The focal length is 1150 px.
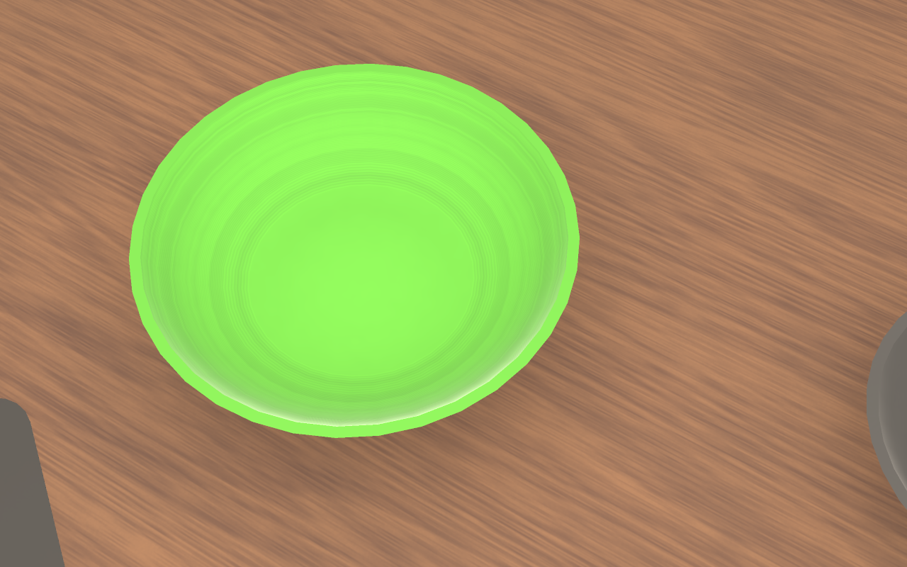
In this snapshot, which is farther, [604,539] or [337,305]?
[337,305]

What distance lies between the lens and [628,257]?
0.34m

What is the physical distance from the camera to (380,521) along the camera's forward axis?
295mm

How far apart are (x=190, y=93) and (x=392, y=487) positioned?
151mm

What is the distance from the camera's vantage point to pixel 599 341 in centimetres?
32.2

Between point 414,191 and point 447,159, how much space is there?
0.54 inches

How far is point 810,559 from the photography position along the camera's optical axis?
0.948 ft

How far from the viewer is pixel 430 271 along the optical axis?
33.0 centimetres

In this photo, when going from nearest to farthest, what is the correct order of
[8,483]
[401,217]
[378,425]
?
[378,425], [8,483], [401,217]

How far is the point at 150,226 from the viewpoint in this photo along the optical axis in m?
0.31

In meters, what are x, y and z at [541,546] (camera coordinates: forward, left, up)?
(0.291, -0.022, -0.066)

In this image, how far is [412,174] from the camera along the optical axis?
0.34 meters

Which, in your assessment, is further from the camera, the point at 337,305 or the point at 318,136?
the point at 318,136

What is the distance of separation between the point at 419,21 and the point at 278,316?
12.2 cm

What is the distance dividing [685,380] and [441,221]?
0.08 m

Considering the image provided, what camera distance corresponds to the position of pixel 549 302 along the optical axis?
0.30 metres

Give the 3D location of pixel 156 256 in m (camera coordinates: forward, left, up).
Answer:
(0.313, 0.080, 0.007)
